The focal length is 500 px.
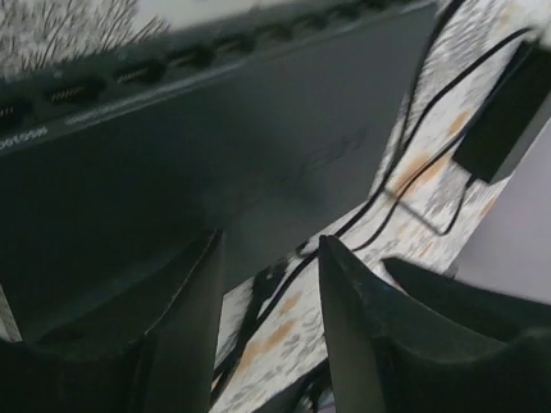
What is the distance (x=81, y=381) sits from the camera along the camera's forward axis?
46 millimetres

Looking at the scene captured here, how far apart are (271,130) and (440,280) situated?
0.398ft

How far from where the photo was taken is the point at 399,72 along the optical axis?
0.182 metres

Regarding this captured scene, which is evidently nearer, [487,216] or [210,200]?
[210,200]

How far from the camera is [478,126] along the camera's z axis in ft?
1.223

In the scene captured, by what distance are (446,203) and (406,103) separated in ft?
0.791

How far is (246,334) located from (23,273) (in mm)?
202

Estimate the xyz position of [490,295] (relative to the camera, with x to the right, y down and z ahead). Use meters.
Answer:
(0.091, 0.038, 0.215)

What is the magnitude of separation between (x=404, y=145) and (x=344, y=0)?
15.7cm

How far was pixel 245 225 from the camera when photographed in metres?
0.171

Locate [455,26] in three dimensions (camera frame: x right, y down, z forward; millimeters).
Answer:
(93, -93, 253)

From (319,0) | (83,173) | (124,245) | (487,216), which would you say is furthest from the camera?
(487,216)

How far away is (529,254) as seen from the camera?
0.713m

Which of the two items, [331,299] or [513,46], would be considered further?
[513,46]

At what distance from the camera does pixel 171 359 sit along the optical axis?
0.072m

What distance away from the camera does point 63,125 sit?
0.319ft

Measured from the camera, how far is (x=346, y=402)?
0.084 m

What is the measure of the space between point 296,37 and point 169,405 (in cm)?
9.9

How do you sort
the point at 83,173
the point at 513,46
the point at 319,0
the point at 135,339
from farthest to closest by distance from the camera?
the point at 513,46, the point at 319,0, the point at 83,173, the point at 135,339

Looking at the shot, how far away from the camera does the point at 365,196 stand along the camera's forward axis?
0.771ft

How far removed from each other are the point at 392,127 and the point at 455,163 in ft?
0.704

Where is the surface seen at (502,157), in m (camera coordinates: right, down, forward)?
(0.169, -0.037, 0.371)

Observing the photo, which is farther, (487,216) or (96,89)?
(487,216)
